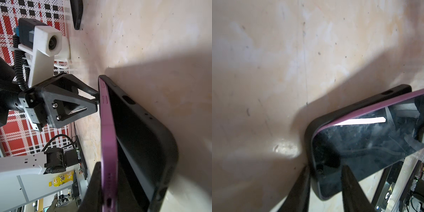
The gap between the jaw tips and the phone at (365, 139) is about 4 centimetres.
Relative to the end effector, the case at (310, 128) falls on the left.
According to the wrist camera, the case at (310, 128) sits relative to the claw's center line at 3 centimetres up.
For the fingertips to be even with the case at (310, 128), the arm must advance 1 centimetre.
